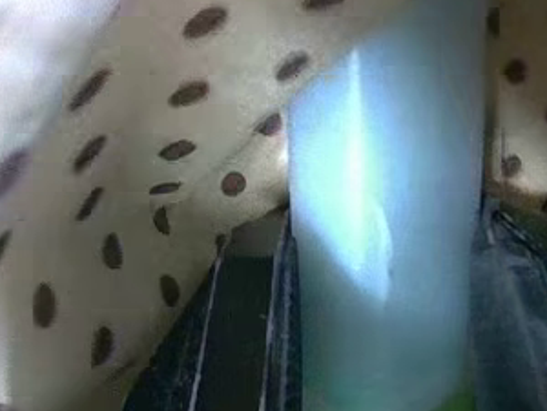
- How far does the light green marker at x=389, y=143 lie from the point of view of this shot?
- 8.0 centimeters
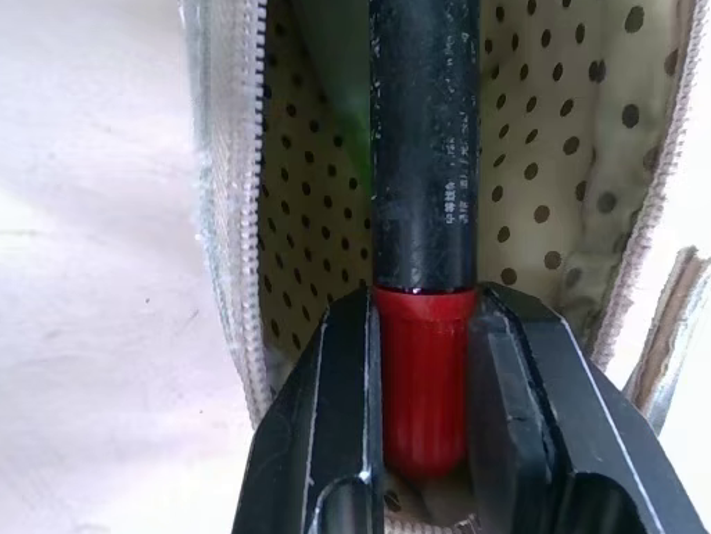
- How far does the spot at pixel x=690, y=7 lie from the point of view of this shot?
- 6.9 centimeters
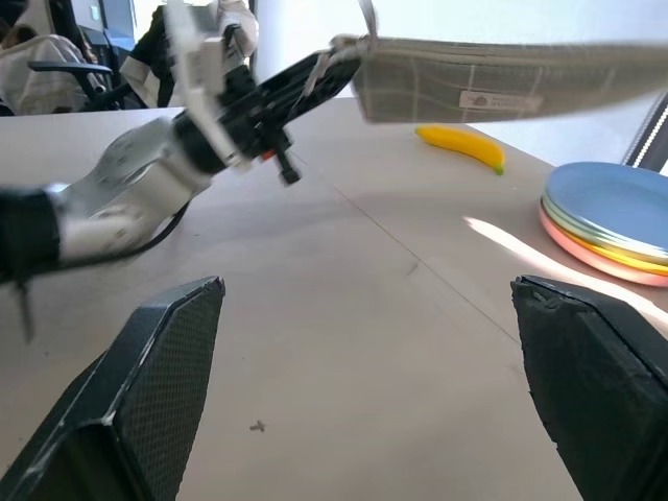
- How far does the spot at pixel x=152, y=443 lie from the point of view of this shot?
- 6.3 centimeters
